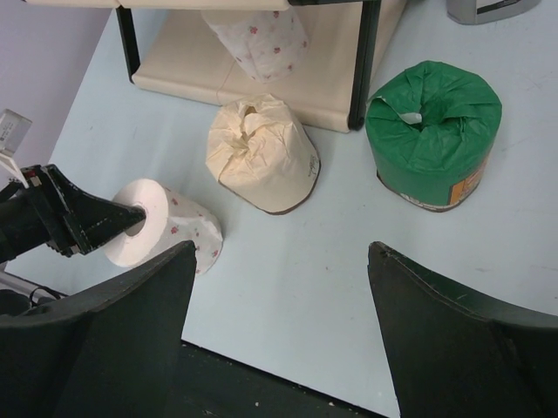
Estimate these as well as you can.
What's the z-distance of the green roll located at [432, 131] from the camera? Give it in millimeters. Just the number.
282
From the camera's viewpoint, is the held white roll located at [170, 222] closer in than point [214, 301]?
Yep.
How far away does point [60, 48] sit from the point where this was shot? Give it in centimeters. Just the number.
76.9
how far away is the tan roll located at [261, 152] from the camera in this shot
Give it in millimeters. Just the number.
353
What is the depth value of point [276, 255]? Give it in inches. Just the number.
17.2
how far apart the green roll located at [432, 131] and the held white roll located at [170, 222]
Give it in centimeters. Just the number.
28.4
